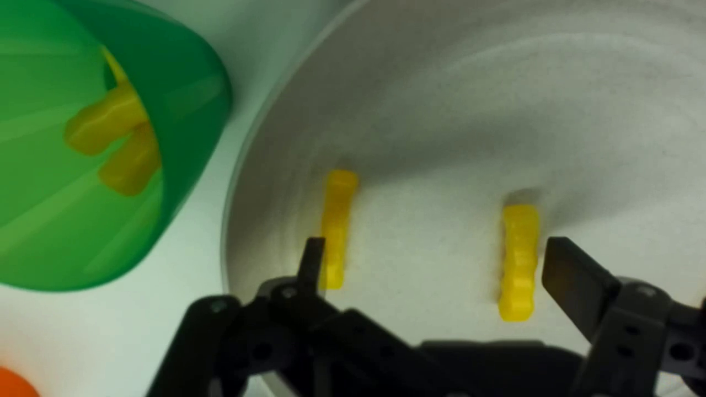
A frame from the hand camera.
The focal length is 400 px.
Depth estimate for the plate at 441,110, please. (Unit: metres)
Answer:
Estimated at 0.149 m.
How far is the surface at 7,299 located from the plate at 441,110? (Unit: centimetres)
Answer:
Estimated: 23.8 cm.
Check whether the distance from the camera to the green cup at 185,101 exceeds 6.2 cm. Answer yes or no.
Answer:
yes
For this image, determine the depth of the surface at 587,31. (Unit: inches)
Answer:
Roughly 5.3 in from the viewpoint.
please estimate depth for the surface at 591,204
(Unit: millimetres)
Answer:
160 mm.
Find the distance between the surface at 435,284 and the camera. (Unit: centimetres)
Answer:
18.1 cm from the camera.
